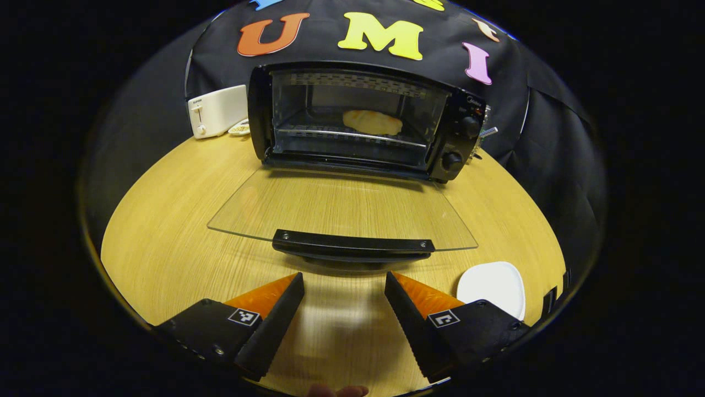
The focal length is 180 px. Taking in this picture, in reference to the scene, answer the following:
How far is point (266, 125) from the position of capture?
20.4 centimetres

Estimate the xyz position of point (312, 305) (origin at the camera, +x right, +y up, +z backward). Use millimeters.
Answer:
(-33, -99, -123)

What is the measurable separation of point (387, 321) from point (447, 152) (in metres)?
0.25

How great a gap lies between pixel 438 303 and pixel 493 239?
0.19m

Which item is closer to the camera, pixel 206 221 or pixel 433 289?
pixel 433 289

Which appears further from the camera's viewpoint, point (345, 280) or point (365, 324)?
point (345, 280)

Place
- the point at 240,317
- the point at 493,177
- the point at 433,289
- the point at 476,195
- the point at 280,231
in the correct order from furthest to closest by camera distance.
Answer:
1. the point at 493,177
2. the point at 476,195
3. the point at 280,231
4. the point at 433,289
5. the point at 240,317

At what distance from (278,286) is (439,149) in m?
0.27

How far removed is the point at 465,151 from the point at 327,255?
24.1 centimetres

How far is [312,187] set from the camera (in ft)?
0.77

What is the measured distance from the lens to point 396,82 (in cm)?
17.2

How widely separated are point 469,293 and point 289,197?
0.25 m

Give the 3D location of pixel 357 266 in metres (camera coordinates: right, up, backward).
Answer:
(0.006, -0.065, -0.148)

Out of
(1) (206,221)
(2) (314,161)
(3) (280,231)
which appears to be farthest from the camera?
(2) (314,161)

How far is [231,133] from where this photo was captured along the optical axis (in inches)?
13.52

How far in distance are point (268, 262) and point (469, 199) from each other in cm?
31.8

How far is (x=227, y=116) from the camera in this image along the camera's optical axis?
0.34 metres

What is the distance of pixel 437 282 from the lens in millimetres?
145

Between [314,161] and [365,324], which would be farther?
[314,161]

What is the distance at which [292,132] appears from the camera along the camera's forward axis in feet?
0.75

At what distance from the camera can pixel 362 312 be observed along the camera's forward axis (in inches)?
4.82

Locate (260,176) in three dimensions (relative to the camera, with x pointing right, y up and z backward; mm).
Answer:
(-137, 44, -241)

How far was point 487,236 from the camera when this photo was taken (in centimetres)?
19.7
